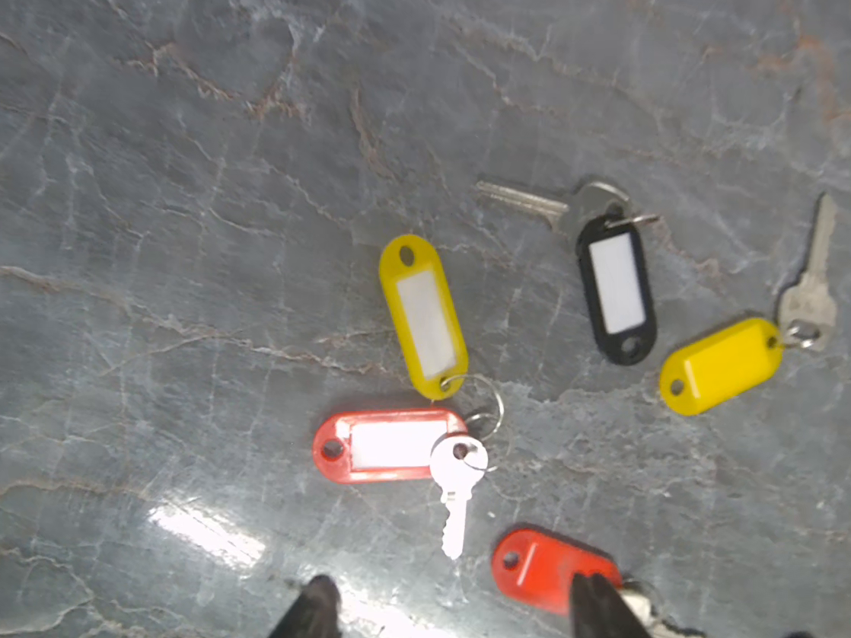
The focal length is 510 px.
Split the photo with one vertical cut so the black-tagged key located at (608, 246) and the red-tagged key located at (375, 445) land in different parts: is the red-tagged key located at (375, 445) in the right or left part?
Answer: Left
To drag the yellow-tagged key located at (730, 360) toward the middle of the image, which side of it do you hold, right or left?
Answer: Left
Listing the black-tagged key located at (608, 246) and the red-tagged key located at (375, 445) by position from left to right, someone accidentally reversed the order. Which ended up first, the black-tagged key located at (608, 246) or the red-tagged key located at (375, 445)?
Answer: The black-tagged key
